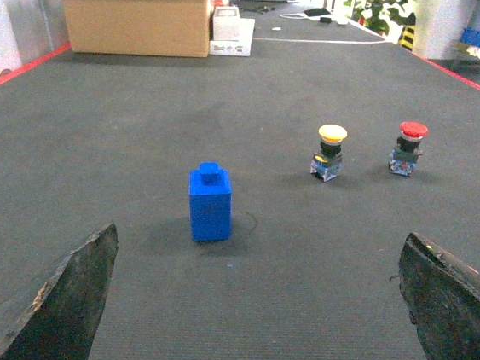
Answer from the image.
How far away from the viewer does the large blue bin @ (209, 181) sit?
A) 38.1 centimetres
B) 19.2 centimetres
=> A)
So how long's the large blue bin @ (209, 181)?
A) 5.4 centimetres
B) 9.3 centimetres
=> B)
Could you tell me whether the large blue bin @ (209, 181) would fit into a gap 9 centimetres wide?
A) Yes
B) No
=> A)
